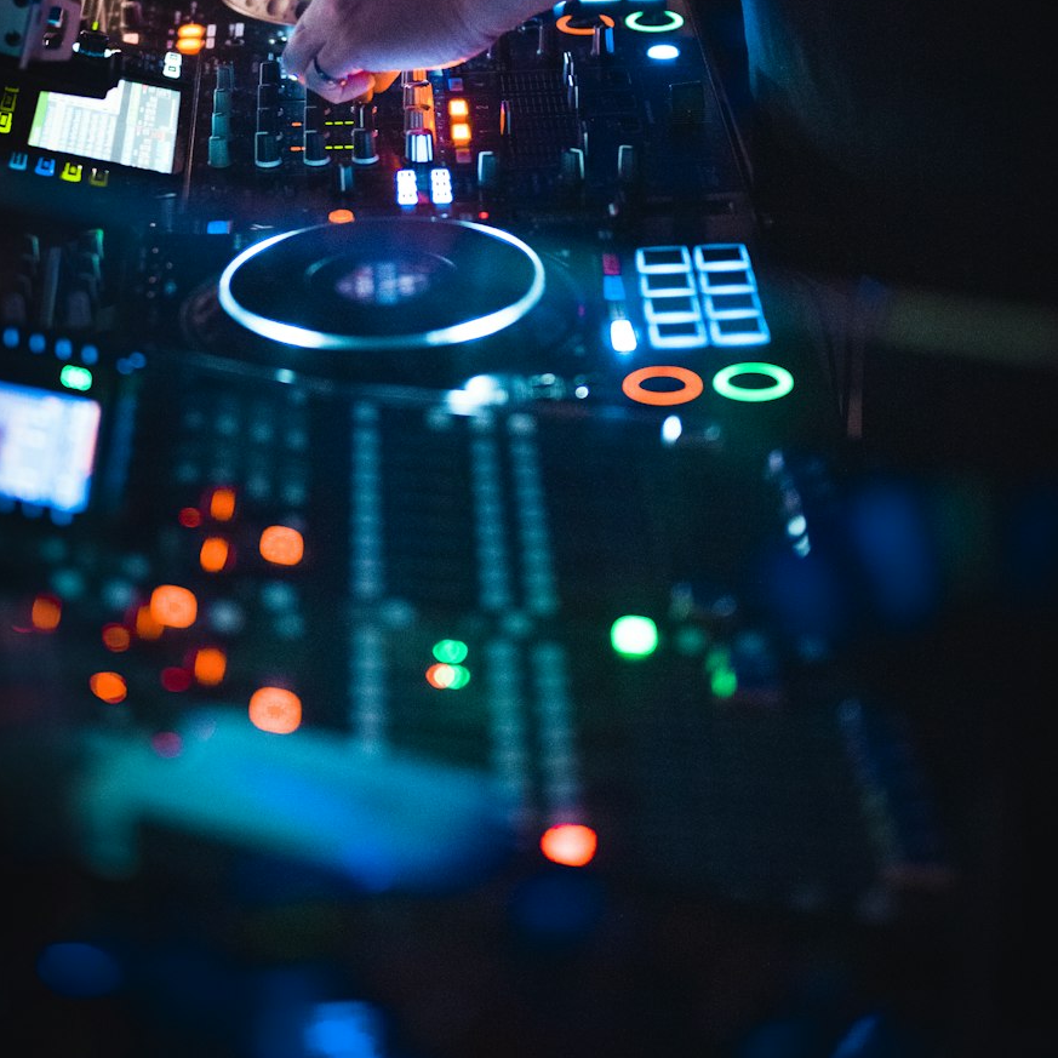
(1) What's the real length of the illuminated jog wheel ring at pixel (383, 284), longest dimension, in centimeters?
Solution: Around 18 cm long.
(2) What is the true length of the glowing white ring at pixel (375, 343), not its size in pixels, in centimeters?
Solution: About 17 cm, I think.
(3) What's the camera's distance to the illuminated jog wheel ring at pixel (383, 284), in centimeters?
Solution: Roughly 92 cm from the viewpoint.
